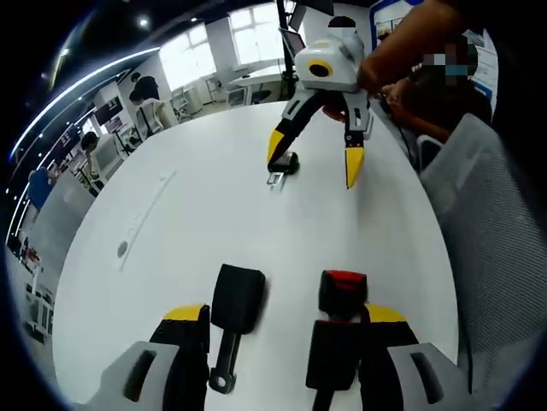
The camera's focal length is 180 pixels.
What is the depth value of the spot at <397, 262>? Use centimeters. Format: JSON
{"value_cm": 19.5}
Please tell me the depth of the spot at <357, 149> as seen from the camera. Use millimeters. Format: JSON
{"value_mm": 185}
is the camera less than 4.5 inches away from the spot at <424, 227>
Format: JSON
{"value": false}
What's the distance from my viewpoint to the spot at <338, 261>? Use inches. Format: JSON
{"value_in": 8.3}
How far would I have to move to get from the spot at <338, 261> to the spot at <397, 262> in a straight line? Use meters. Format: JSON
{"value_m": 0.080}
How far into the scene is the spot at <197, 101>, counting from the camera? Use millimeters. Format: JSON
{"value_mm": 3220}
